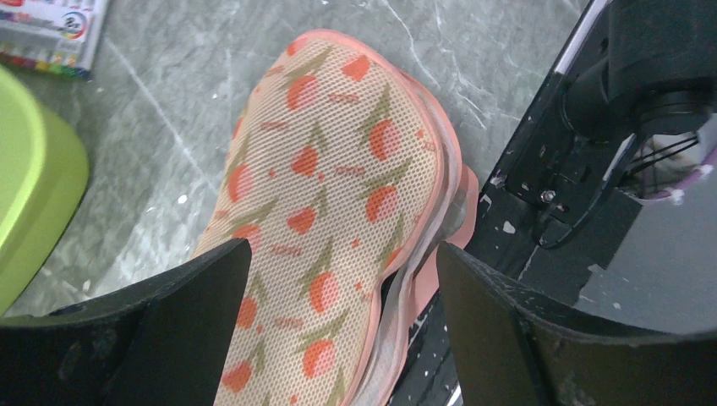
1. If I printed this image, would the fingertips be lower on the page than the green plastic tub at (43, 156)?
yes
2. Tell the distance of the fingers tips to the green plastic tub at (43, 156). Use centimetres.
24
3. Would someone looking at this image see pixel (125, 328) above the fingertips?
no
